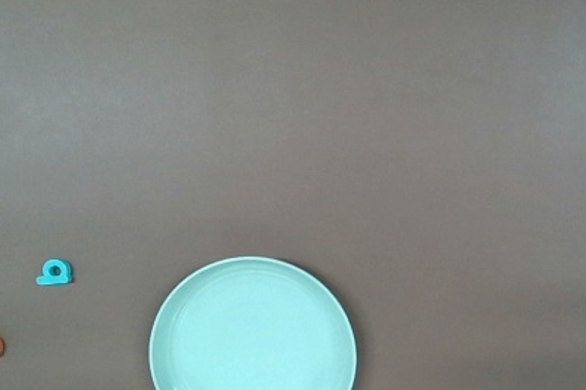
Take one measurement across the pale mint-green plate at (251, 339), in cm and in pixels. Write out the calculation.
Physical span ≈ 19.9 cm
Edge pixels: (150, 355), (356, 355)
Apparent span = 356 − 150 = 206 px
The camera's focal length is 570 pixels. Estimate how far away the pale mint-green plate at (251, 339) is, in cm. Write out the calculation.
Distance = focal length × physical span / apparent span = 570 × 19.9 / 206 = 55.1 cm
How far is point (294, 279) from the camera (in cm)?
54.9
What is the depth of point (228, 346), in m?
0.56
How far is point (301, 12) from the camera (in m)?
0.52
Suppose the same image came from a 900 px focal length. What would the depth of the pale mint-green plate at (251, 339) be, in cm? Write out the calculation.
Distance = focal length × physical span / apparent span = 900 × 19.9 / 206 = 86.9 cm
